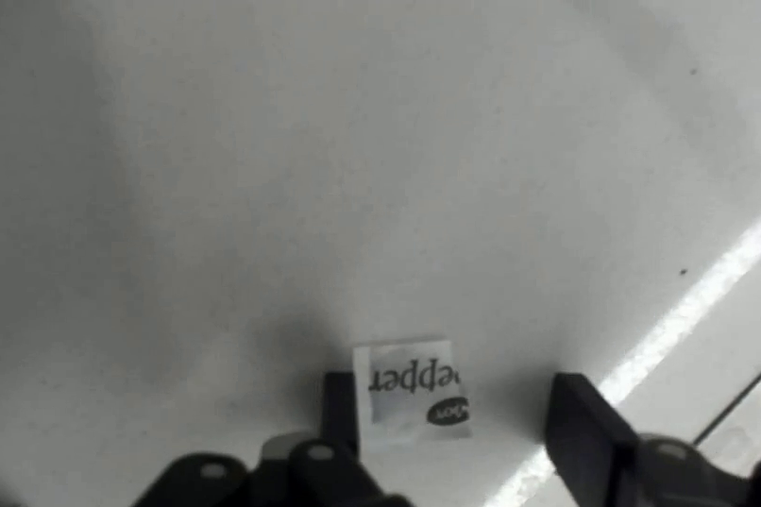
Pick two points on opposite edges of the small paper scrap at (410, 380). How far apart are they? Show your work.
True size ≈ 2.4 cm
Opposite edges: (407, 343), (416, 440)
Size in the image = √((416 − 407)² + (440 − 343)²) = 97 px
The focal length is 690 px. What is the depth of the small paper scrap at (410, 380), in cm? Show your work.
Distance = focal length × true size / size in the image = 690 × 2.4 / 97 = 17.1 cm
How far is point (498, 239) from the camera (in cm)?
16.1
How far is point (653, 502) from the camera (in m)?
0.10
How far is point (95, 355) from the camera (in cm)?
16.1
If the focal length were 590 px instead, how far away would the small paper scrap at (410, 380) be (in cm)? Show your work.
Distance = focal length × true size / size in the image = 590 × 2.4 / 97 = 14.6 cm
